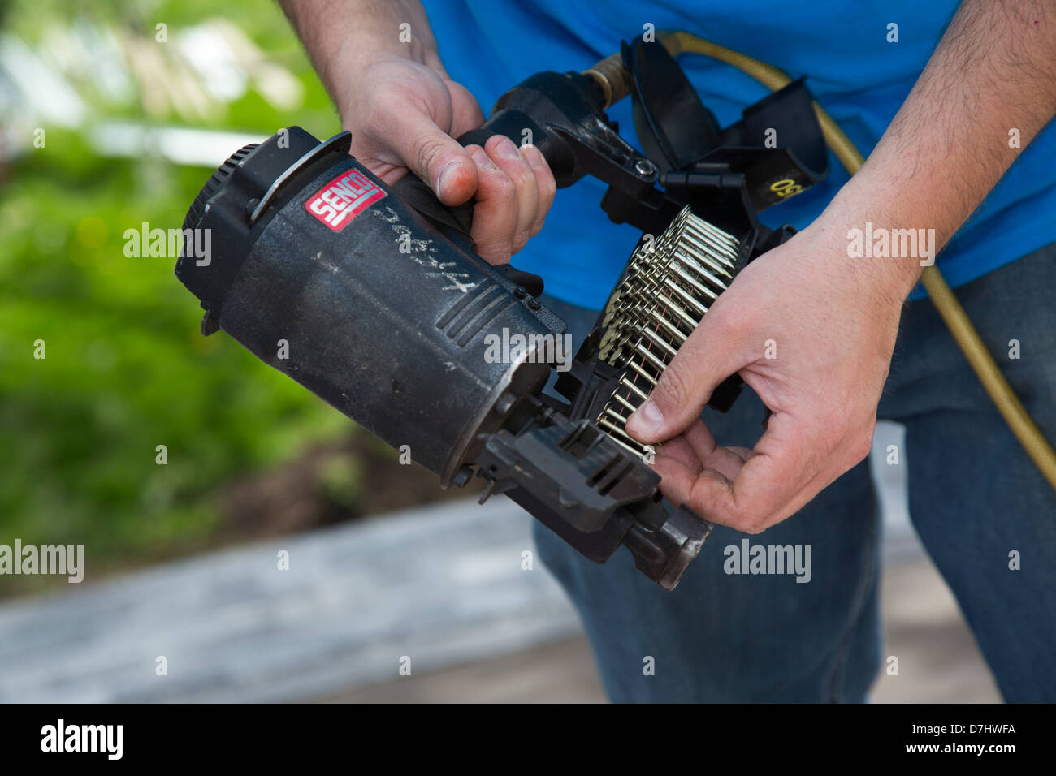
Operator: Guess how far the pneumatic nail gun is from the lens. Roughly is fine. Tell me briefly.
Robot: Depth: 715 millimetres.
